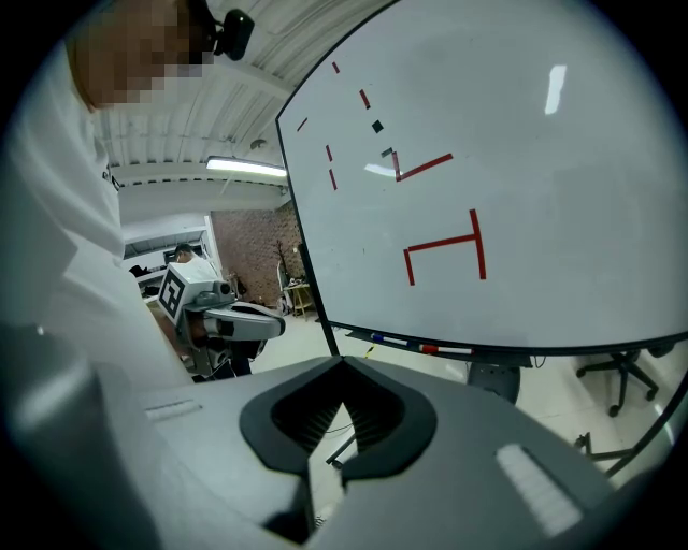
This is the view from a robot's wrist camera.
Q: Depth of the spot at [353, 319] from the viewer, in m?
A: approx. 0.508 metres
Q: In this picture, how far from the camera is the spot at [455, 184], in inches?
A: approx. 9.0 inches
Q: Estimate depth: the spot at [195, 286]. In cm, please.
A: approx. 17.8 centimetres
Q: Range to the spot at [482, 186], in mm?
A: approx. 199 millimetres
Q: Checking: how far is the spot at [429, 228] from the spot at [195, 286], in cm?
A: approx. 39.9 centimetres
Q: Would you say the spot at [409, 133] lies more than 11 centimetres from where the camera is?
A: yes
